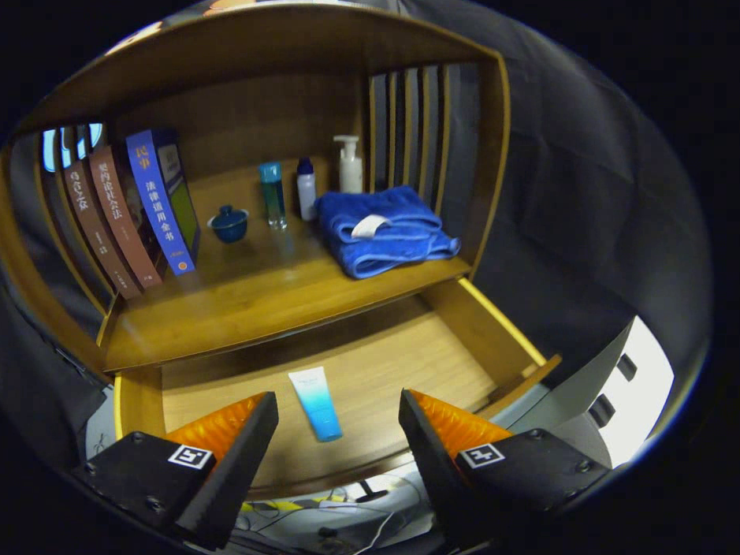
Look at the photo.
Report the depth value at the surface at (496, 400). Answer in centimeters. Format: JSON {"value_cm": 28.4}
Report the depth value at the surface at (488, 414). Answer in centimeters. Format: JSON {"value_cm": 19.2}
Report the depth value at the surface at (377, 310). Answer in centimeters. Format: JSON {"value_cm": 42.4}
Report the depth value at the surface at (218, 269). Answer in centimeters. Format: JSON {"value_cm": 34.0}
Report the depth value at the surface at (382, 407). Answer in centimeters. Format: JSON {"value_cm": 29.2}
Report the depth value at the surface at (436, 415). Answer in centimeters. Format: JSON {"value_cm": 10.5}
